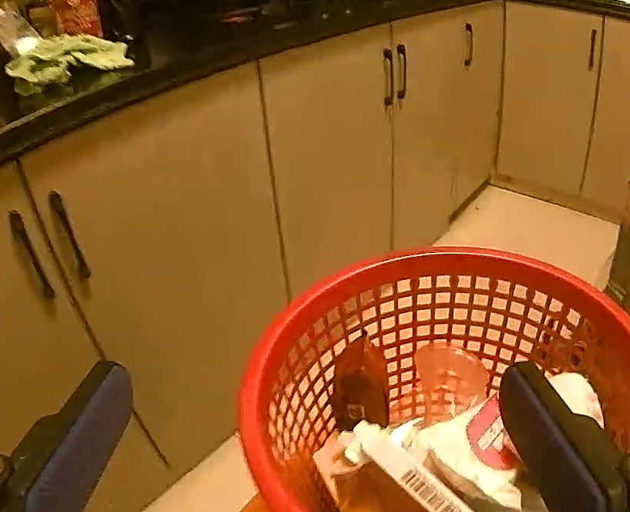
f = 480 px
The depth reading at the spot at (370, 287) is 28.4 cm.
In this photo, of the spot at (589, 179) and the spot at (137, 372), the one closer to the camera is the spot at (137, 372).
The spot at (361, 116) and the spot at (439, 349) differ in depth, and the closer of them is the spot at (439, 349).
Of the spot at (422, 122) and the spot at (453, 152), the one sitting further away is the spot at (453, 152).
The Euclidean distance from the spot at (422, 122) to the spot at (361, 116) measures 28.5 cm.
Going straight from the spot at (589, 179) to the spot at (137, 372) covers 155.4 cm.
